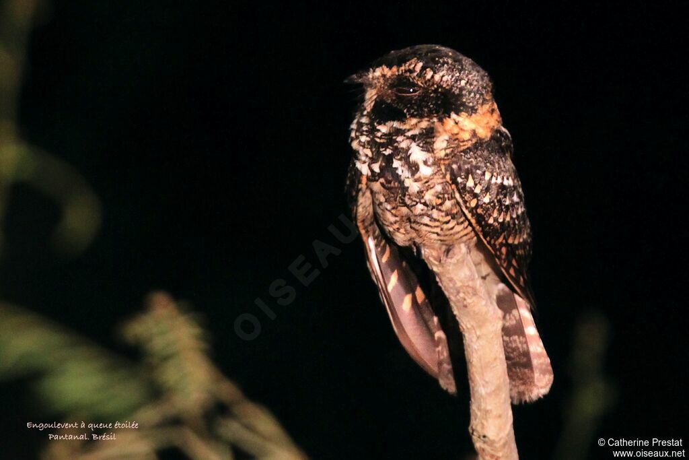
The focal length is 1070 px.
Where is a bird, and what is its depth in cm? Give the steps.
Location: (442, 205)
Opposite edges: (401, 50), (514, 401)
Size in pixels = √((514 - 401)² + (401 - 50)²) = 369 px
Physical size ≈ 16.2 cm
Depth = focal length × physical size / size in pixels = 1070 × 16.2 / 369 = 47.0 cm
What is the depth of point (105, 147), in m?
0.596
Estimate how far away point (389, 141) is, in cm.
46.5
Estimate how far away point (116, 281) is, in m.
0.616
